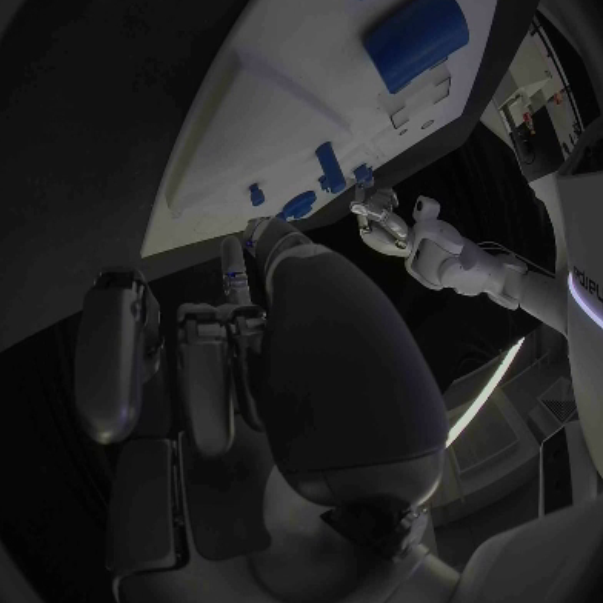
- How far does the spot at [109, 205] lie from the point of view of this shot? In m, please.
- Close to 0.095 metres.
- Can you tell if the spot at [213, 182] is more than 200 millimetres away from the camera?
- No
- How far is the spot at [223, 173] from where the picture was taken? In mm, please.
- Approximately 123 millimetres.
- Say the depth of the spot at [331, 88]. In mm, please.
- It's roughly 112 millimetres from the lens.
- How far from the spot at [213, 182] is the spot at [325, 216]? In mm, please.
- My estimate is 485 millimetres.
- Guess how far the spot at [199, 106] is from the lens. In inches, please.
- About 2.8 inches.
